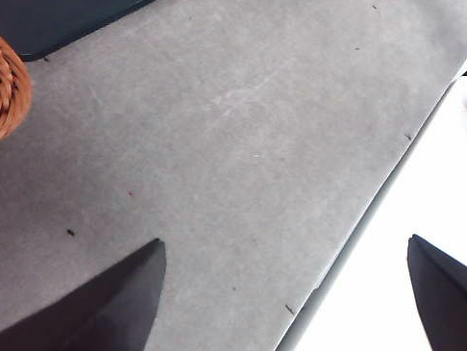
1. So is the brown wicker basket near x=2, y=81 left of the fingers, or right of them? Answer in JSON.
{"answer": "left"}
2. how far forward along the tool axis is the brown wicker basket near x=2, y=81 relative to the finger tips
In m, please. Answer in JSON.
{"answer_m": 0.12}
